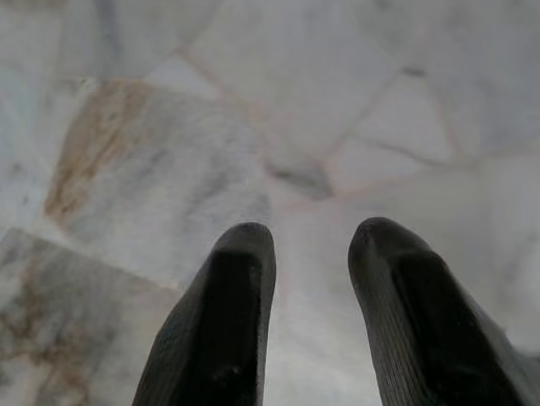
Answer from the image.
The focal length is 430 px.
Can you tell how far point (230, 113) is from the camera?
72.1 cm.
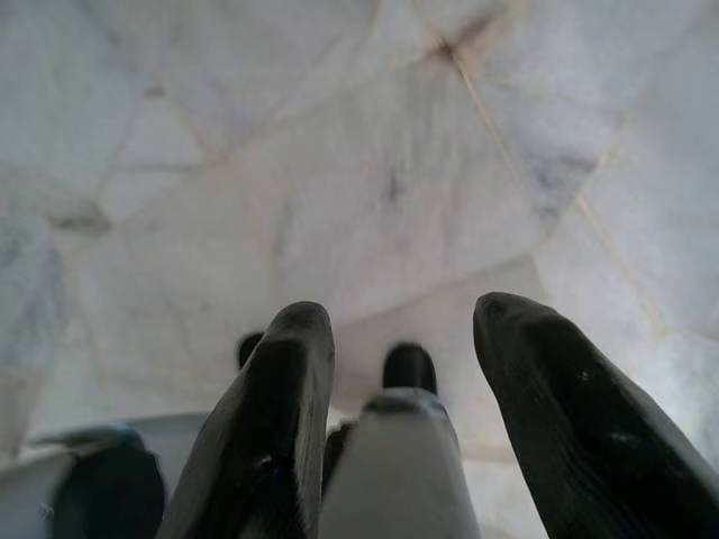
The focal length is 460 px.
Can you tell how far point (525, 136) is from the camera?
63.3 cm.
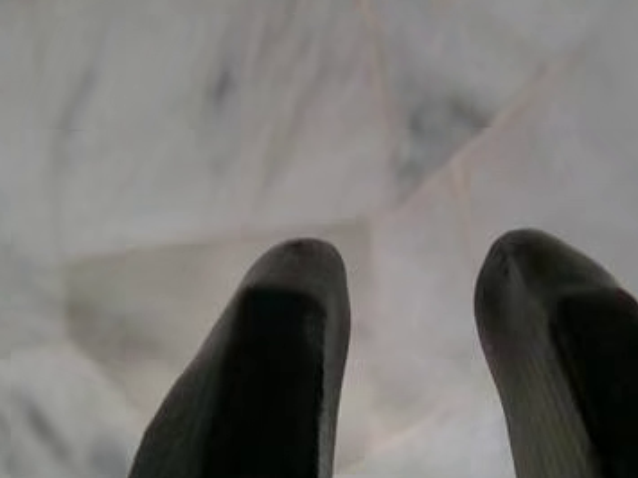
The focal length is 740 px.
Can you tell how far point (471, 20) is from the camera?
68.9 cm.
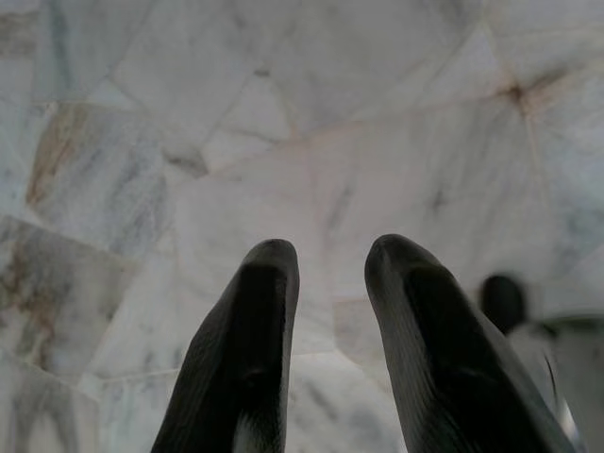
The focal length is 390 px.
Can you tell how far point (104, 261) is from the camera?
88.5 cm.
